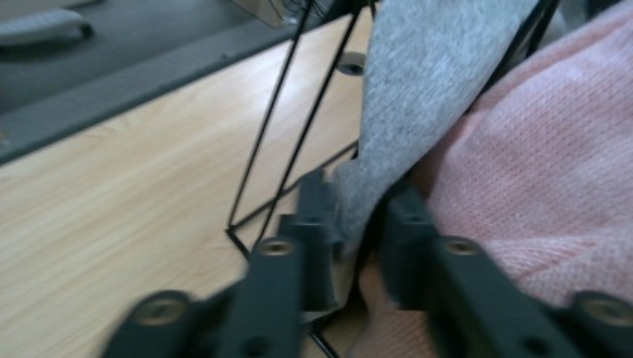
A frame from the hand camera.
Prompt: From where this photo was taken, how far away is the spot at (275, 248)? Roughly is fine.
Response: Approximately 0.07 m.

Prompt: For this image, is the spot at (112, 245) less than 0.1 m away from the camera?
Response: No.

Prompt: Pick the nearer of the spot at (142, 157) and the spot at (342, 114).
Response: Going with the spot at (142, 157).

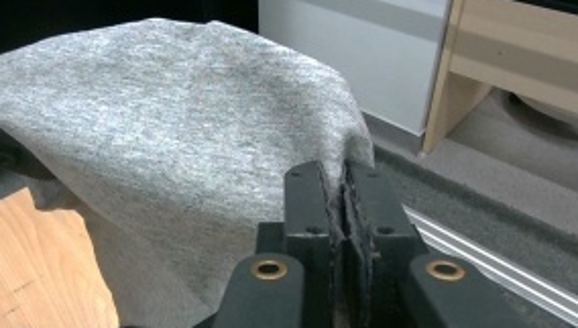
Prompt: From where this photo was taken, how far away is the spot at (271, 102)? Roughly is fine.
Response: Approximately 0.13 m.

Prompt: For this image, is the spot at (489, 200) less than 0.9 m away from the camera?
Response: No.

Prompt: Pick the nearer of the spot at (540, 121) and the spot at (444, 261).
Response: Going with the spot at (444, 261).

